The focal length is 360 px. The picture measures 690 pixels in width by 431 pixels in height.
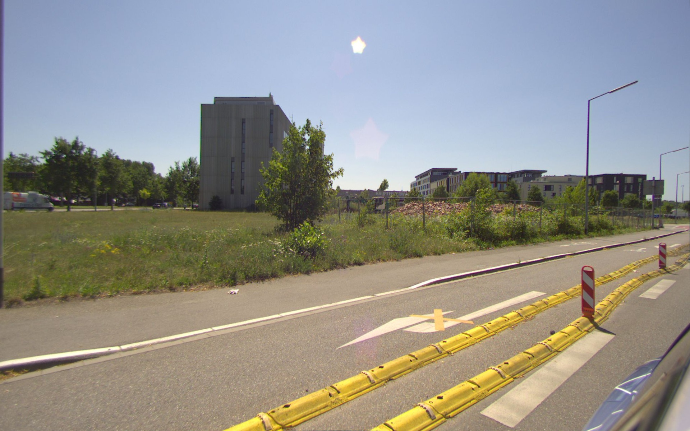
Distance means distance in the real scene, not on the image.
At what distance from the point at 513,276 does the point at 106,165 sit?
67833 mm

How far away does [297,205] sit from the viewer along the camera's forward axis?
16328 millimetres

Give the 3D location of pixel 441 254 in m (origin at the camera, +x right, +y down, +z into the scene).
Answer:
(3.28, 1.34, 11.58)

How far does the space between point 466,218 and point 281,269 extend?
9975mm

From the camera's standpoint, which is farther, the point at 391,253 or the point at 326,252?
the point at 391,253

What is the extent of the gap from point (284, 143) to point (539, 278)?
12122 mm

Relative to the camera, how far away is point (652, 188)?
3667 centimetres

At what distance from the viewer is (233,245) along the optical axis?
37.8 feet

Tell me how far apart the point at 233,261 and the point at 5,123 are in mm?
4223

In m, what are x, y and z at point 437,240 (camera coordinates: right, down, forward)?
(3.48, 1.00, 12.79)

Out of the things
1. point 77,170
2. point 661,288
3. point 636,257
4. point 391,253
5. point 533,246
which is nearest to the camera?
point 661,288

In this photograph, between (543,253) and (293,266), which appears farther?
(543,253)

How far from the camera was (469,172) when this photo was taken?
71.1 m

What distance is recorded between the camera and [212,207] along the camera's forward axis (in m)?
75.6

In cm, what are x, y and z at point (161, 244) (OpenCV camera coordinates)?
(-514, 92, 1027)

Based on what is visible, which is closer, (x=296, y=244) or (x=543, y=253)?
(x=296, y=244)

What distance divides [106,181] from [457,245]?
63.8 m

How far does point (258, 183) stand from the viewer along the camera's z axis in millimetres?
16554

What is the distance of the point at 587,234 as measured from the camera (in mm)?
21860

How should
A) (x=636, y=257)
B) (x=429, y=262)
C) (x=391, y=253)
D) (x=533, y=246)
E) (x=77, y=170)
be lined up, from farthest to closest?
(x=77, y=170) → (x=533, y=246) → (x=636, y=257) → (x=391, y=253) → (x=429, y=262)

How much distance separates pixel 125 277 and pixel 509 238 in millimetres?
15247

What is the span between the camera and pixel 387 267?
890 cm

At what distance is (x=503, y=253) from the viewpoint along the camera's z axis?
12.1 meters
